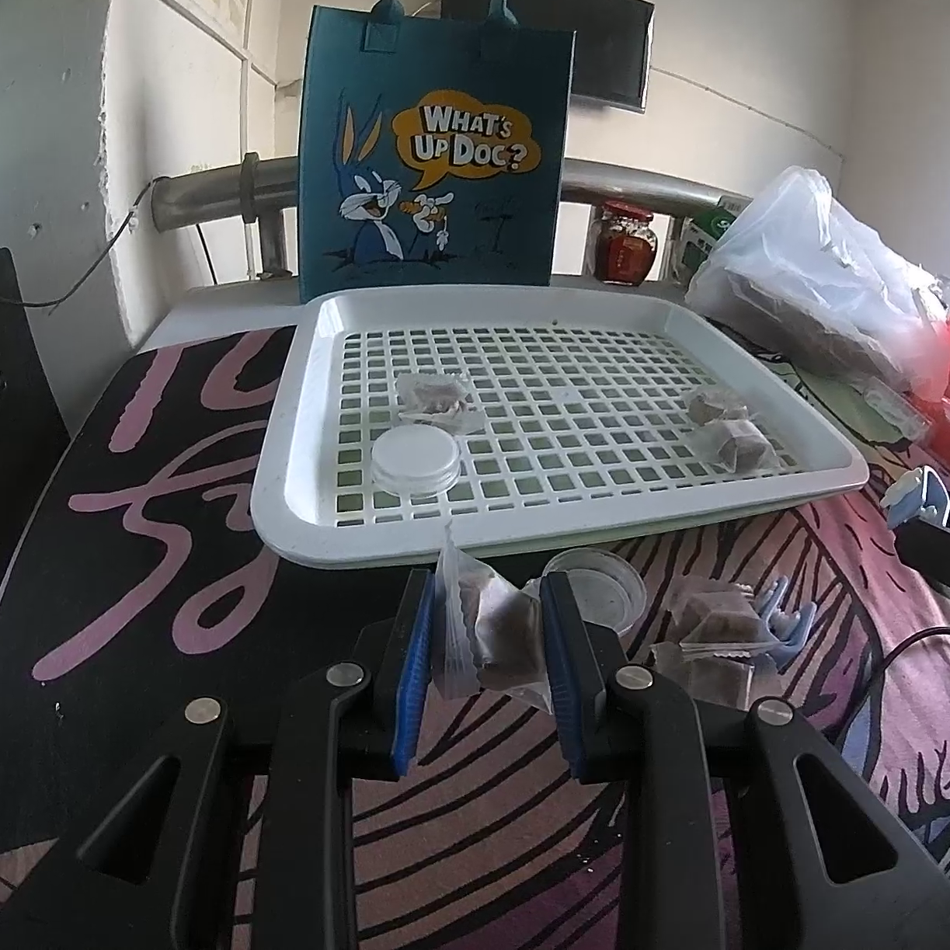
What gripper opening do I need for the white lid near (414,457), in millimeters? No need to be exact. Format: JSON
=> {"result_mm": 38}
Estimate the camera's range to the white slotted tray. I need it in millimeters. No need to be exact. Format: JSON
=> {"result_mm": 235}
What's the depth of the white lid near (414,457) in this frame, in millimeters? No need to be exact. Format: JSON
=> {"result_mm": 204}
